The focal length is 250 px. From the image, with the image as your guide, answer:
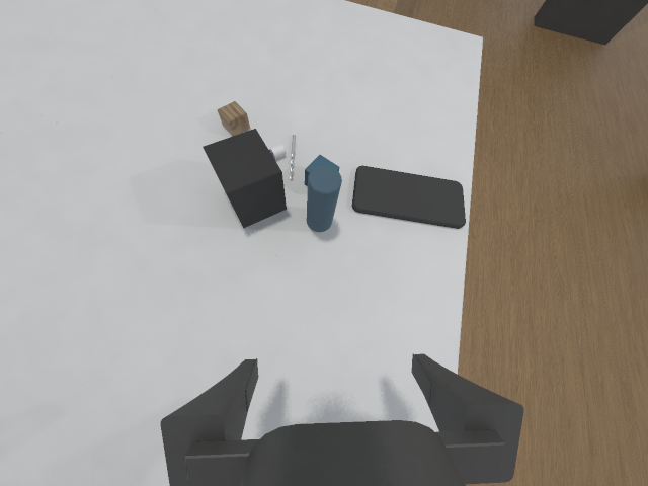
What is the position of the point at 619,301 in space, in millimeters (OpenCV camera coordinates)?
(1360, 268, 1164)

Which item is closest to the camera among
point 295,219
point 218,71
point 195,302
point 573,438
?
point 195,302

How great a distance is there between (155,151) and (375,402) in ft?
1.302

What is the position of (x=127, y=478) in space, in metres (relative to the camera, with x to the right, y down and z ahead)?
(-0.163, 0.195, 0.209)

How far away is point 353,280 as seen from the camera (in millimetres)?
288

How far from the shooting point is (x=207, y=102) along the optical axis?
0.372m

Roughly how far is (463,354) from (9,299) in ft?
4.041

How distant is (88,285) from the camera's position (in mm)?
264

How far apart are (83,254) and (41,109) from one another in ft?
0.786

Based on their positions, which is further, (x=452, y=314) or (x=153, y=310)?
(x=452, y=314)

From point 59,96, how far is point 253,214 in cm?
34.7

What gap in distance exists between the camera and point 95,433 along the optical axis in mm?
219

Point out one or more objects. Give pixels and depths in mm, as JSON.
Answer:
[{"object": "block", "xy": [234, 118], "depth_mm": 329}, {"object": "cylinder", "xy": [322, 196], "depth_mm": 234}, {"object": "phone", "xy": [408, 196], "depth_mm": 328}, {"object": "box", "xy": [248, 176], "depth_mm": 241}]

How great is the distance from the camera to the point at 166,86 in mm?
378

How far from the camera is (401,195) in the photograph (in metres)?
0.327

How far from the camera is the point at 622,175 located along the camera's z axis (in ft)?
4.800

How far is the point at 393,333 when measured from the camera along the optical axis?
270 millimetres

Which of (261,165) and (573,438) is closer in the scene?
(261,165)
